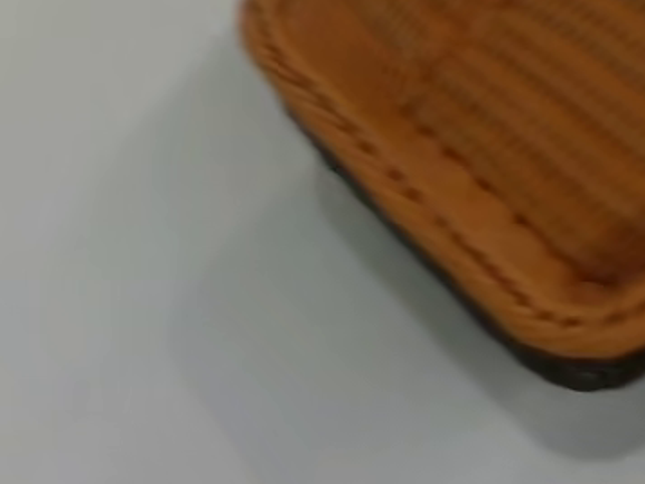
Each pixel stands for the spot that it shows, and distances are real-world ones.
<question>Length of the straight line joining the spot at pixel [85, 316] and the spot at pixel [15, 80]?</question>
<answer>139 mm</answer>
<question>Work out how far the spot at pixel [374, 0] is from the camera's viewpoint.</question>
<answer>443 mm</answer>
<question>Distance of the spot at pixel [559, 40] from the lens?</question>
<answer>458 mm</answer>
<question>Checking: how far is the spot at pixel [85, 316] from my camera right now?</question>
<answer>529 mm</answer>
